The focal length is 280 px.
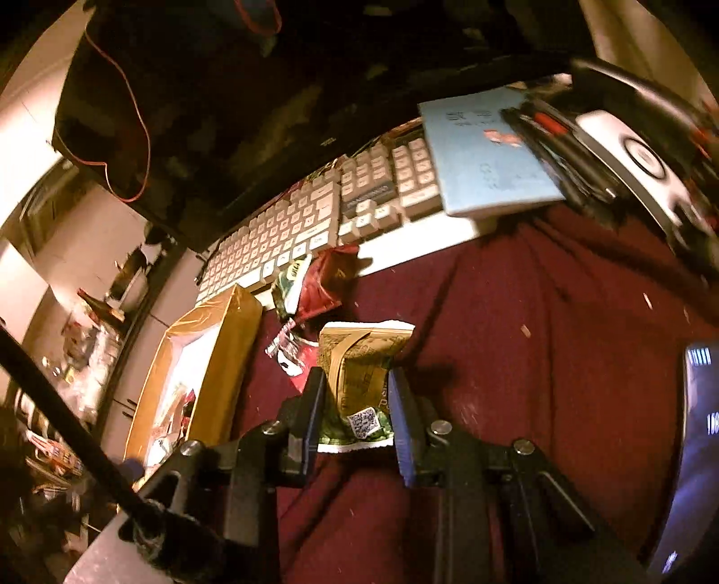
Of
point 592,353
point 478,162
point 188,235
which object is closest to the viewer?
point 592,353

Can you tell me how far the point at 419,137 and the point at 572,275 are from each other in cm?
19.8

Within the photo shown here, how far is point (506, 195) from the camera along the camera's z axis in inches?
5.59

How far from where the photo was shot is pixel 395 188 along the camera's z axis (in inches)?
8.98

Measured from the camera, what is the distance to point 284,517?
13.2cm

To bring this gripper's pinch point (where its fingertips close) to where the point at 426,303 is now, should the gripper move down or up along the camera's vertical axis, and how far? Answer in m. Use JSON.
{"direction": "up", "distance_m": 0.037}

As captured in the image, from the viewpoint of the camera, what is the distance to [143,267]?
1004 mm

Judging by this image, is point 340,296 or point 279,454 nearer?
point 279,454

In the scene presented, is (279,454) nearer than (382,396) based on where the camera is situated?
Yes

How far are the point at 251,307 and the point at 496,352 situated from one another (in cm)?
22.9

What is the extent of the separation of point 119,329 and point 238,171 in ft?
2.908

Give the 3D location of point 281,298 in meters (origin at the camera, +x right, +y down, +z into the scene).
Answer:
(-0.063, -0.005, 0.224)

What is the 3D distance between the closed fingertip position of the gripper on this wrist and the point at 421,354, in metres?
0.040

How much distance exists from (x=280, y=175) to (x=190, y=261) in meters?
0.961

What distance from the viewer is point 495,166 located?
0.508 ft

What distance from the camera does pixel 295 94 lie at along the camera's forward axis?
8.99 inches

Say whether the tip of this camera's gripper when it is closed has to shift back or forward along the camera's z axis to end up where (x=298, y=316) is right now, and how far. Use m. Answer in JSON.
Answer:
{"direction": "forward", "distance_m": 0.077}

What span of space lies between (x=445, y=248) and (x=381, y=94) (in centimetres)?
18.8

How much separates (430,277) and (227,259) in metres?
0.307

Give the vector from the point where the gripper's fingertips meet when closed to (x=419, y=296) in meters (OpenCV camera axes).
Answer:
(0.038, -0.042, 0.044)

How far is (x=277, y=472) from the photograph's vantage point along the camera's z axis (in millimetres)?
66

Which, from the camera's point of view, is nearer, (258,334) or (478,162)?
(478,162)

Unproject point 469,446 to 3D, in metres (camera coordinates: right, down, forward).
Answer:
(0.033, 0.041, 0.068)

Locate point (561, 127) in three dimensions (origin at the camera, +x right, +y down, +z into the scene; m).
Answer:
(0.149, -0.129, 0.128)

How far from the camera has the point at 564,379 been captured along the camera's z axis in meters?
0.093

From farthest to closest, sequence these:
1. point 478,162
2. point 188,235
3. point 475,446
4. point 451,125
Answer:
point 188,235
point 451,125
point 478,162
point 475,446

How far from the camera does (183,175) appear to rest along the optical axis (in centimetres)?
31.6
